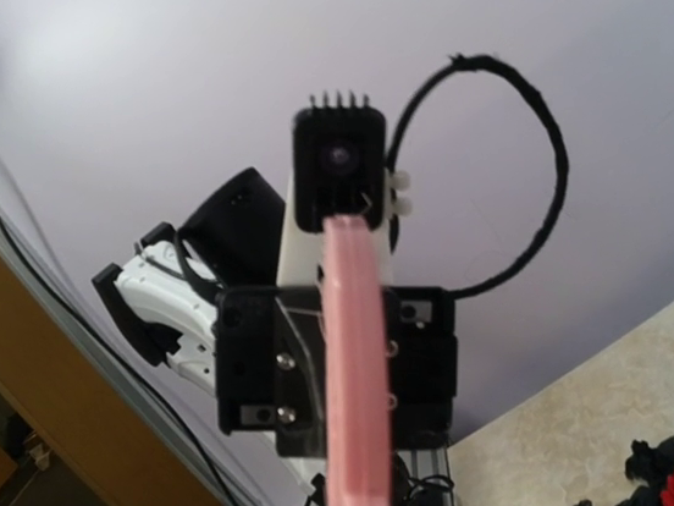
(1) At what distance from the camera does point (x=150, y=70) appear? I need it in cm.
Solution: Roughly 69.1 cm.
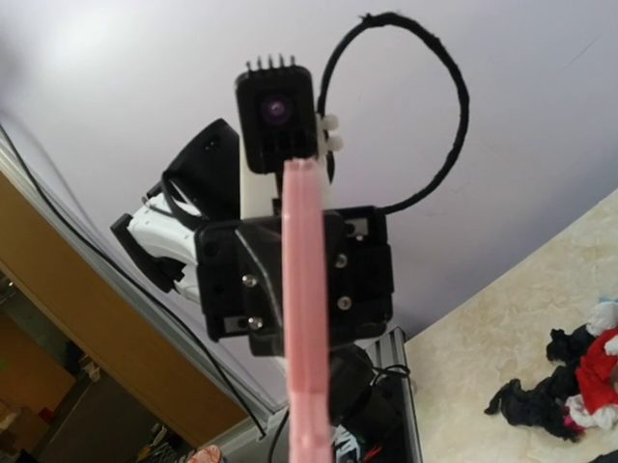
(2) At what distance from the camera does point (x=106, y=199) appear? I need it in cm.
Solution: Roughly 76.1 cm.
